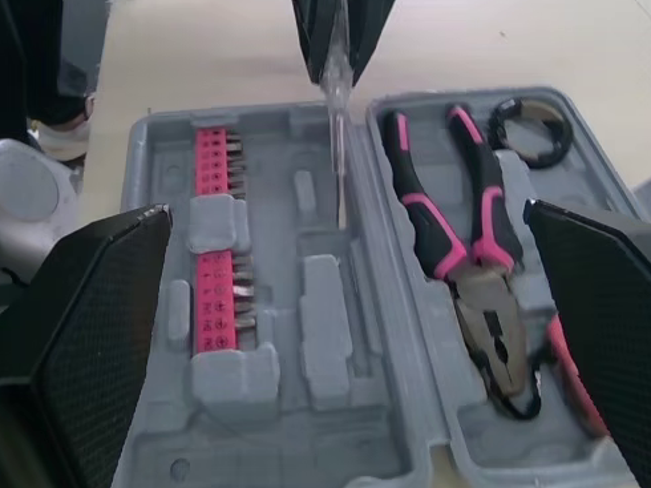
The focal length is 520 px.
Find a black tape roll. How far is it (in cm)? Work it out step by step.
Location: (540, 111)
Edge pixels: (494, 110), (568, 150)
Size in the image = sqrt((568 - 494)**2 + (150 - 110)**2) = 84 px
Physical size ~ 4.5 cm
Distance = focal length * physical size / size in the image = 520 * 4.5 / 84 = 27.9 cm
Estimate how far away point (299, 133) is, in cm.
29.5
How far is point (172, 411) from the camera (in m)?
0.20
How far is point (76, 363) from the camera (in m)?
0.06
